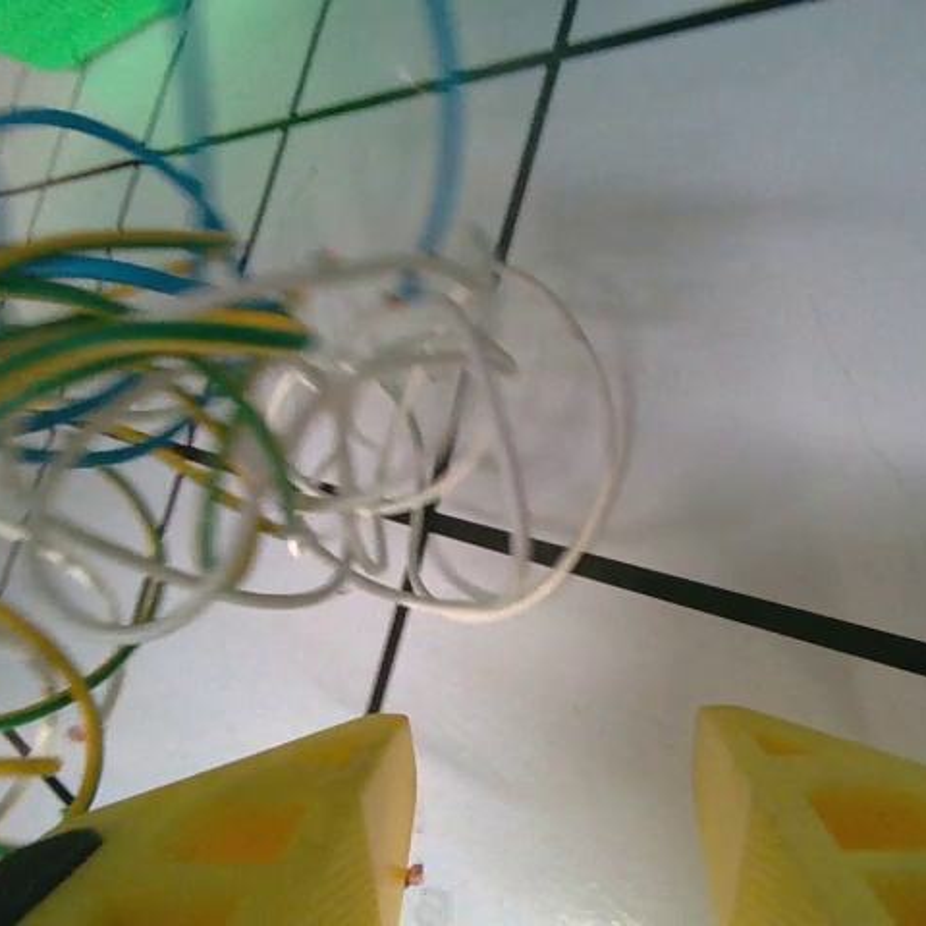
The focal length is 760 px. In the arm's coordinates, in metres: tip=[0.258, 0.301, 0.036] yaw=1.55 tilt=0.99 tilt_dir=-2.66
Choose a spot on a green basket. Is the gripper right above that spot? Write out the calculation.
Green basket: at (43, 33)
Going straight down, the gripper lands at: (647, 751)
Error right in the picture ≈ -0.241 m
Error up in the picture ≈ 0.285 m
Picture right, in the arm's axes = (cos(yaw), sin(yaw)) = (cos(1.55), sin(1.55)) = (0.021, 1.000)
Picture up, in the arm's axes = (-sin(yaw), cos(yaw)) = (-1.000, 0.021)
Move = error right × picture right + error up × picture up = -0.241 × (0.021, 1.000) + 0.285 × (-1.000, 0.021) = (-0.290, -0.235) m
Goal = tip + move = (0.258, 0.301) + (-0.290, -0.235) = (-0.032, 0.066) m
Distance to move = √((-0.290)² + (-0.235)²) = 0.373 m
Lined up (within 0.02 m)? 0.373 ≥ 0.02, so no
